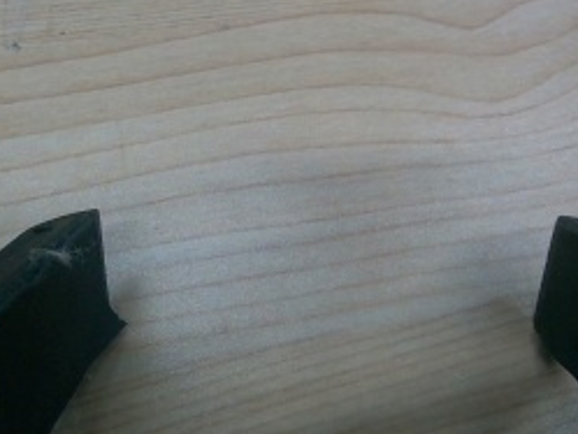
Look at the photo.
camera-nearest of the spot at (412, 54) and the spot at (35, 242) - the spot at (35, 242)
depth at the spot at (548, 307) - 3.7 inches
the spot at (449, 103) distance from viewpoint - 5.1 inches
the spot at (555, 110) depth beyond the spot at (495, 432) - 1.4 inches
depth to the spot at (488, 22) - 5.6 inches
